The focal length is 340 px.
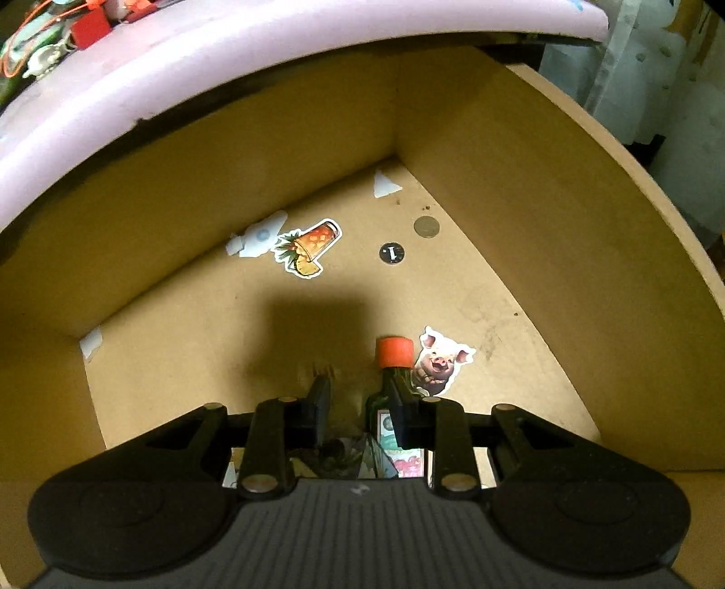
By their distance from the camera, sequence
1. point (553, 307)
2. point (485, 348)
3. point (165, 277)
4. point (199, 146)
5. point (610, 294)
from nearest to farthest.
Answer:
point (610, 294) < point (199, 146) < point (553, 307) < point (485, 348) < point (165, 277)

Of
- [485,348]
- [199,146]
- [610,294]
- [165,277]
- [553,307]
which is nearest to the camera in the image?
[610,294]

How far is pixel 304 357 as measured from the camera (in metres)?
0.223

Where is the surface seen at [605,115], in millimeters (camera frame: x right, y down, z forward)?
(177, -134, 168)

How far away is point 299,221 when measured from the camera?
25.9cm

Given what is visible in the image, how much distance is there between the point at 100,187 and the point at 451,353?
239 mm

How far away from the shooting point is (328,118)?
204 millimetres

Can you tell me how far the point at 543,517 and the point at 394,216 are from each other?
23.7 centimetres

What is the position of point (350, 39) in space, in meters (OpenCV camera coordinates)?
(-0.003, -0.075, 0.076)

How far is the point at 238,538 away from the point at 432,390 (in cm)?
18.1

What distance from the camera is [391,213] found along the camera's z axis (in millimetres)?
259

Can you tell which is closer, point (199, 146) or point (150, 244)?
point (199, 146)

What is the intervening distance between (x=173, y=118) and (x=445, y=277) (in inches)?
8.00

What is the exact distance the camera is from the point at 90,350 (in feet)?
0.745

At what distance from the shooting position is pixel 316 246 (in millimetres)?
251

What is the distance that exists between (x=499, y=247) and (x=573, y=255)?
6.7 centimetres

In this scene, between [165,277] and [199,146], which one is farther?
[165,277]

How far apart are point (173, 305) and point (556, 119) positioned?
279mm

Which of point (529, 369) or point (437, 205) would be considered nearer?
point (529, 369)

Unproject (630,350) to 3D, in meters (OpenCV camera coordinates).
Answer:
(0.146, 0.026, 0.139)

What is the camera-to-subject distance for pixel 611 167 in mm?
103

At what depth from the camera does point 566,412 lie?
19.9 centimetres

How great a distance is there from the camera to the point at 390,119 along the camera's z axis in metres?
0.235
